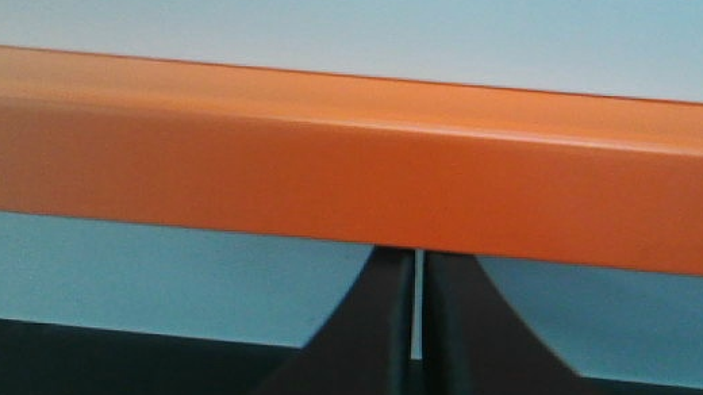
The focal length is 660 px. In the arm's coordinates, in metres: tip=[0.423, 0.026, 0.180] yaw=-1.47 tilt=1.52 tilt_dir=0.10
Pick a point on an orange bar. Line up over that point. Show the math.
Orange bar: at (419, 173)
Spot straight below the gripper: (422, 277)
Error right in the picture ≈ -0.002 m
Error up in the picture ≈ -0.011 m (measured in the arm's xy plane; from this camera angle, the point appears above the landing spot)
Picture right, in the arm's axes = (cos(yaw), sin(yaw)) = (cos(-1.47), sin(-1.47)) = (0.101, -0.995)
Picture up, in the arm's axes = (-sin(yaw), cos(yaw)) = (0.995, 0.101)
Move = error right × picture right + error up × picture up = -0.002 × (0.101, -0.995) + (-0.011) × (0.995, 0.101) = (-0.011, 0.001) m
Target = tip + move = (0.423, 0.026) + (-0.011, 0.001) = (0.412, 0.027) m
Length of the move = √((-0.011)² + 0.001²) = 0.011 m
Lined up to begin with (within 0.02 m)? 0.011 < 0.02, so yes
